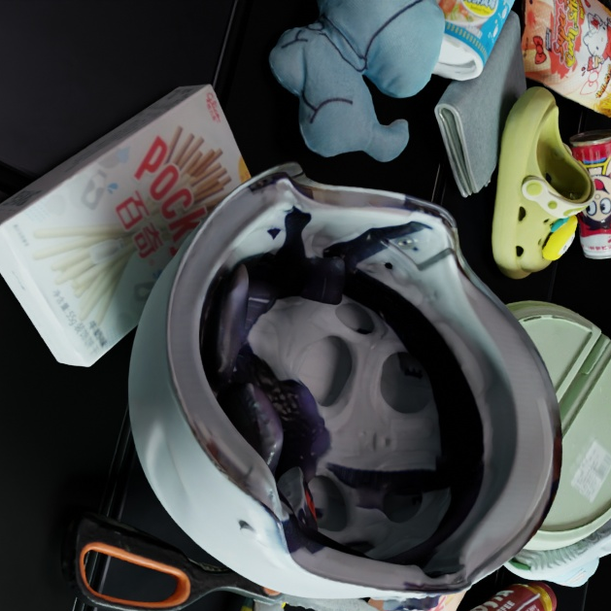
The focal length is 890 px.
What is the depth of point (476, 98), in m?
0.748
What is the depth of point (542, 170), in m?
0.762
